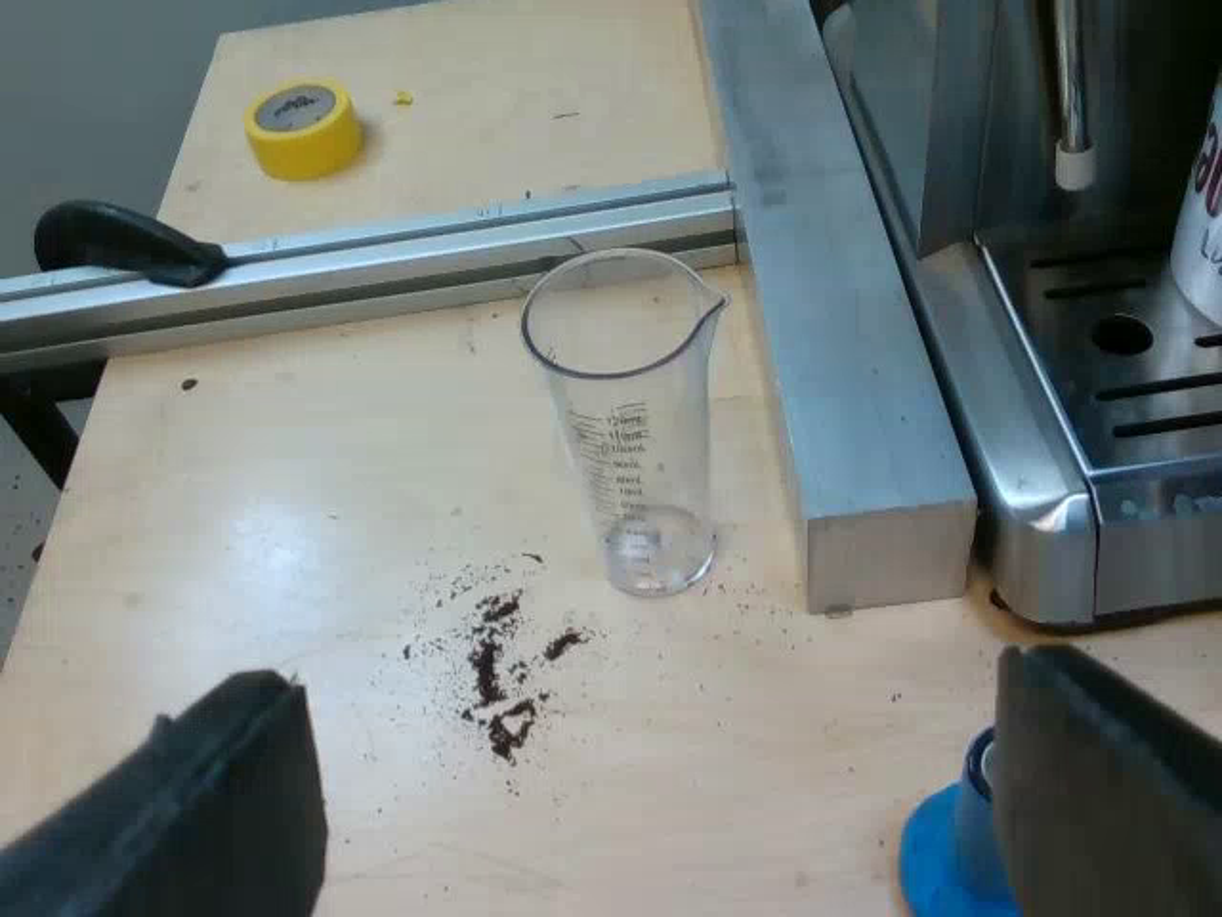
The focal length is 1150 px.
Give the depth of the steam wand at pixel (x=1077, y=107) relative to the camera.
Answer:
Its depth is about 36.7 cm.
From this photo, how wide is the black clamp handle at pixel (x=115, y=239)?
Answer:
It measures about 2.7 cm.
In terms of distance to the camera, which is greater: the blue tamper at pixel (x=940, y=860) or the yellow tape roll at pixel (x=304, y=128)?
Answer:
the yellow tape roll
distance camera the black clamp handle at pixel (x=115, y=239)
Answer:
Roughly 50.3 cm from the viewpoint.
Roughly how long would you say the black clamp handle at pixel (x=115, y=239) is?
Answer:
8.7 cm, roughly.
